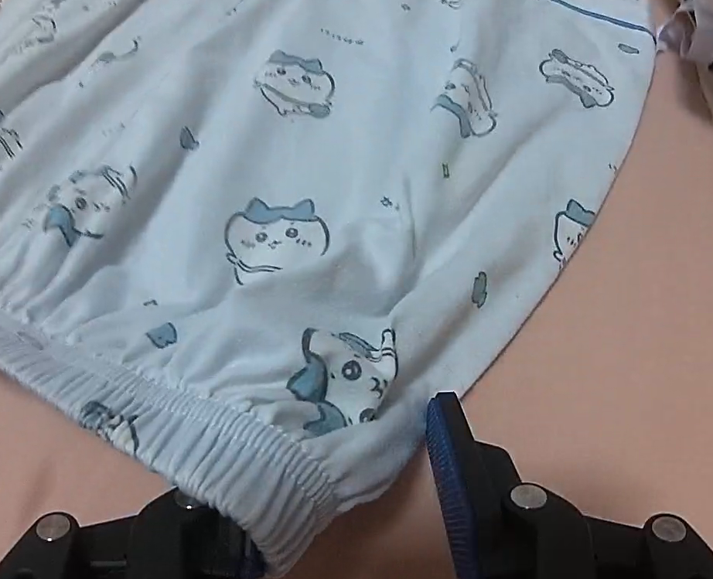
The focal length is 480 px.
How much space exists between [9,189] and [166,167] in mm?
72

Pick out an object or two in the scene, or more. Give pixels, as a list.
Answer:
- shorts [251,115]

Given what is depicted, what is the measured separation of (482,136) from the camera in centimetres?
15.7

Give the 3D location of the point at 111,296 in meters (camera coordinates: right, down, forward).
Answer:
(-0.074, 0.003, 0.131)

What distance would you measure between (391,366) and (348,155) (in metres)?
0.070

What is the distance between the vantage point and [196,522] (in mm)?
70

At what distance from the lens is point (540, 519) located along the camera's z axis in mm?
67

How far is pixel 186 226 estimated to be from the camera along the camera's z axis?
14.0 centimetres

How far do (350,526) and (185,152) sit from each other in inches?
5.13

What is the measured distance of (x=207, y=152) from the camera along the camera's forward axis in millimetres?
151

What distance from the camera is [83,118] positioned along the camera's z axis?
6.36 inches

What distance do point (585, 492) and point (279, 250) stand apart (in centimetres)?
11.8

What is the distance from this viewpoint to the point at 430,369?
133 millimetres

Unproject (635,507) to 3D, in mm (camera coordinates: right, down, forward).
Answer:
(87, 70, 121)

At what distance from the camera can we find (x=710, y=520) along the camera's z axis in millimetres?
117
